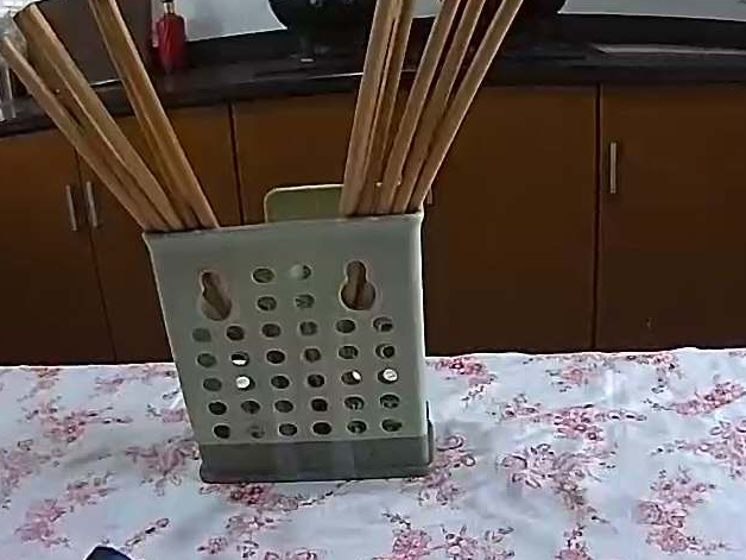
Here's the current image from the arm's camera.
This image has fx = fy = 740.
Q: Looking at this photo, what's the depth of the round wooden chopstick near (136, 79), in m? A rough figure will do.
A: 0.28 m
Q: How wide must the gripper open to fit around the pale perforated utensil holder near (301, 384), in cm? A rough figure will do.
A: 12 cm
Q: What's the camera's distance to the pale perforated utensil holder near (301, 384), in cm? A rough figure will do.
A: 35 cm
